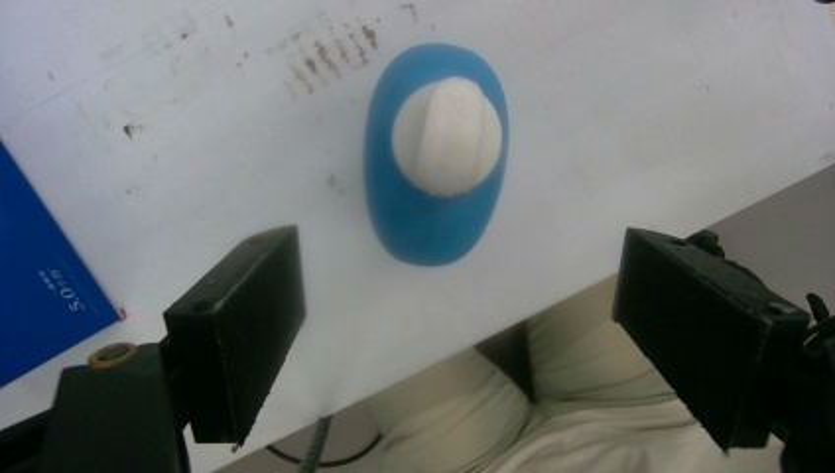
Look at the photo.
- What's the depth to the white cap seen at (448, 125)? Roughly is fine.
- 0.12 m from the camera.
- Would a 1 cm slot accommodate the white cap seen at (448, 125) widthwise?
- no
